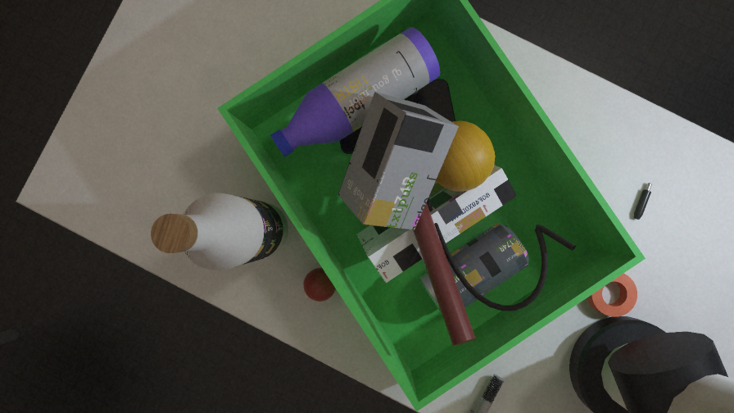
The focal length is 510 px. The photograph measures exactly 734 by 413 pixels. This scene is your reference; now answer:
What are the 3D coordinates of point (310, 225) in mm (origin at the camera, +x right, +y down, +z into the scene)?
(-70, 24, 632)

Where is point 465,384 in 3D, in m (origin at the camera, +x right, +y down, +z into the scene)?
(0.130, 0.235, 0.676)

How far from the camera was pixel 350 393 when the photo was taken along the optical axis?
51.08 inches

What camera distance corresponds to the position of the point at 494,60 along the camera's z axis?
0.587 metres

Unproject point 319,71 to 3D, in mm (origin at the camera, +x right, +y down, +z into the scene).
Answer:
(-59, -169, 645)

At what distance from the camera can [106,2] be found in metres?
1.346

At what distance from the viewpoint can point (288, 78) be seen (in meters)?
0.601

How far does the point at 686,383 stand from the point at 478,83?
1.356 ft

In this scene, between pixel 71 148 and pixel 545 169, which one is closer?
pixel 545 169

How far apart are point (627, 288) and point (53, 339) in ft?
4.377

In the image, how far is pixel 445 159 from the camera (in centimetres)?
54.5

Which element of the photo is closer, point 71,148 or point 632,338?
point 632,338

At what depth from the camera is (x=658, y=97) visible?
1312 millimetres

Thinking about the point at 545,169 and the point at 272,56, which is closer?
the point at 545,169

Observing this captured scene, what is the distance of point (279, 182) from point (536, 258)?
0.348m

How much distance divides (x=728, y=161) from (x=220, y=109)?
65.4 cm

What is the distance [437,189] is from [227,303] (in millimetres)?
316

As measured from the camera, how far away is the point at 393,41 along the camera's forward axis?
58.3 centimetres

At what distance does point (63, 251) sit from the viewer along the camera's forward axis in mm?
1324

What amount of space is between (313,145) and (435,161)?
21.4 centimetres

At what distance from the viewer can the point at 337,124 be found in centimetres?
57.1
